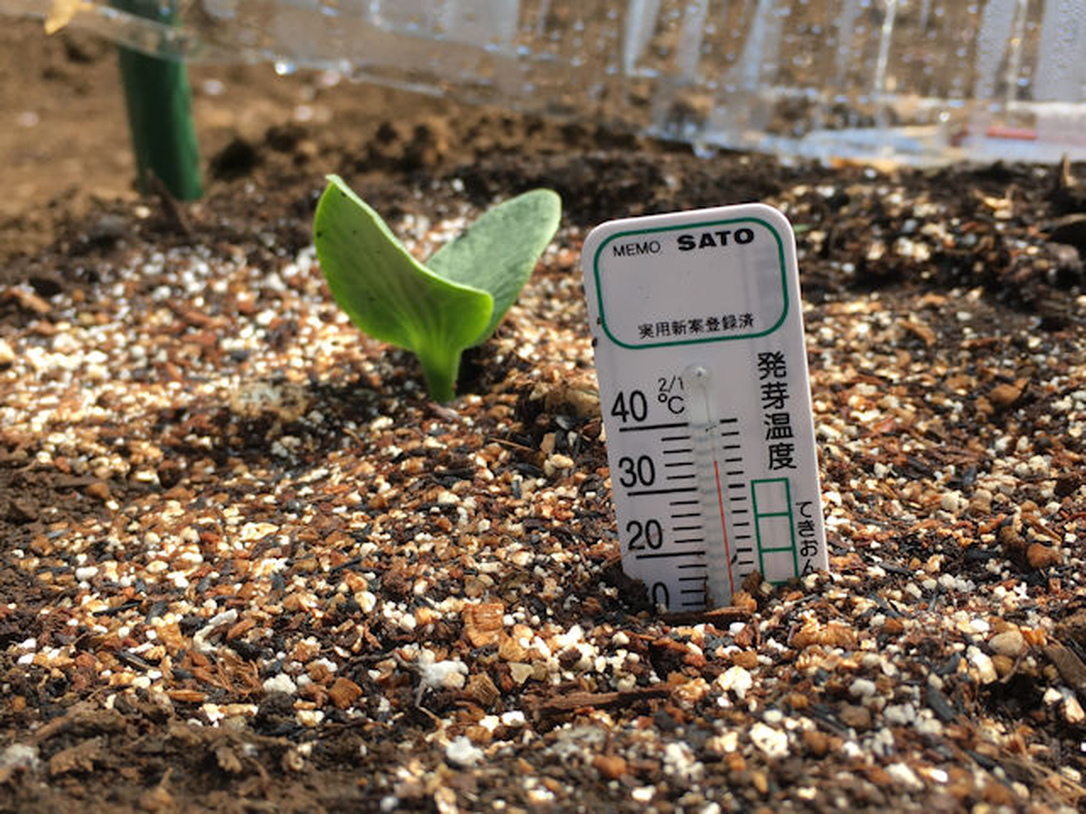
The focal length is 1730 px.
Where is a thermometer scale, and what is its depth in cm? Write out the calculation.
Position in the image: (705, 401)
Edge pixels: (684, 214), (725, 601)
Apparent span = √((725 − 684)² + (601 − 214)²) = 389 px
Real span ≈ 5.9 cm
Depth = focal length × real span / apparent span = 1730 × 5.9 / 389 = 26.2 cm
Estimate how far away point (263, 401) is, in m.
0.343
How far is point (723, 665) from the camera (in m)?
0.257
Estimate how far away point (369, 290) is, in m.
0.330
